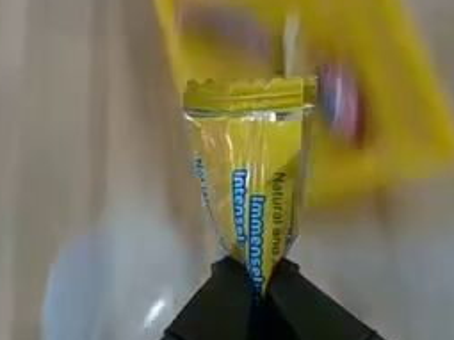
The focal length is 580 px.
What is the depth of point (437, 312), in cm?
27.4
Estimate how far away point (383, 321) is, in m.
0.269
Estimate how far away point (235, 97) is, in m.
0.101
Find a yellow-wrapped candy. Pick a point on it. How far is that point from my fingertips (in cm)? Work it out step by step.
Where the fingertips would meet: at (258, 291), depth ≈ 11.0 cm
Yellow-wrapped candy: at (246, 116), depth ≈ 10.0 cm
Ahead = object depth - fingertip depth = 10.0 - 11.0 = -1.0 cm
Right of the fingertips ≈ -0.3 cm
Down from the fingertips ≈ -3.2 cm
Total distance = sqrt(ahead^2 + right^2 + down^2) = sqrt((-1.0)^2 + (-0.3)^2 + (-3.2)^2) = 3.4 cm
